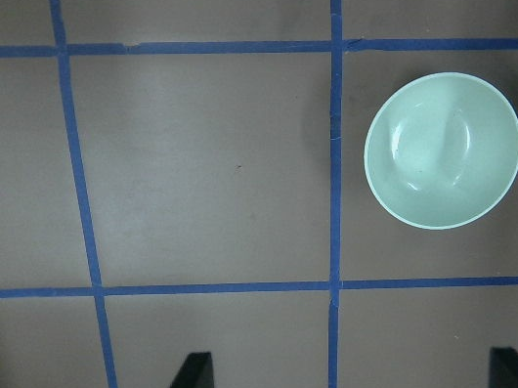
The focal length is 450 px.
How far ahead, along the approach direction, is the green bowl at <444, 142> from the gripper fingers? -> 0.285 m
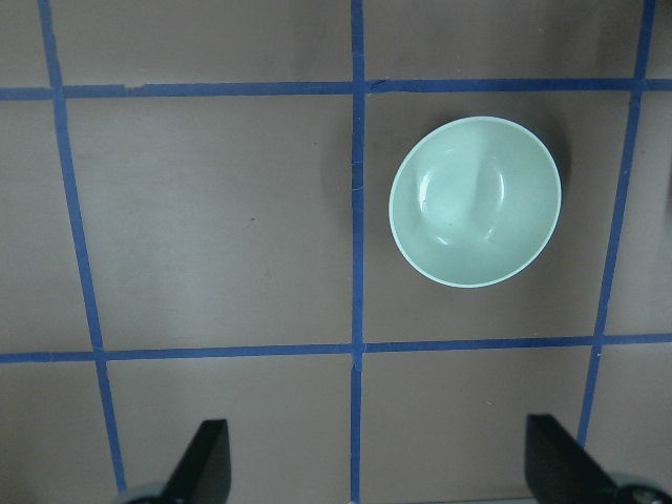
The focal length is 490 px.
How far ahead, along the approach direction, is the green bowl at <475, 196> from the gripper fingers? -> 0.280 m
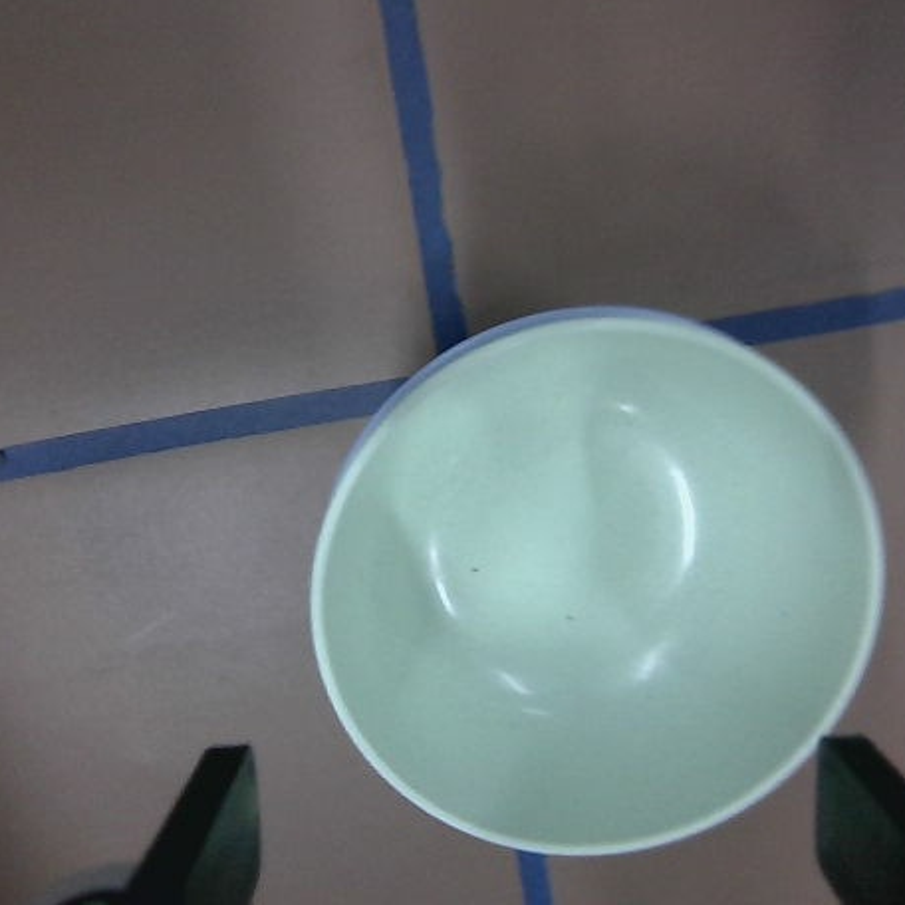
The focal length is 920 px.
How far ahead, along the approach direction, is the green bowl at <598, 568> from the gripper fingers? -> 0.130 m
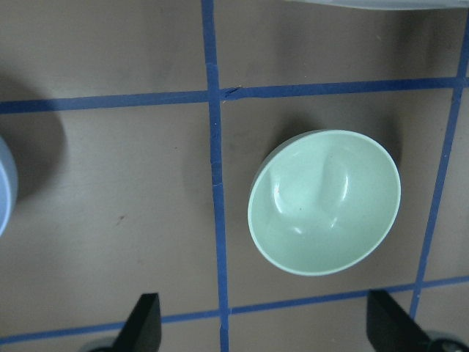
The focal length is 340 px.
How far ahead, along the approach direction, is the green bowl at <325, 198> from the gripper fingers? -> 0.184 m
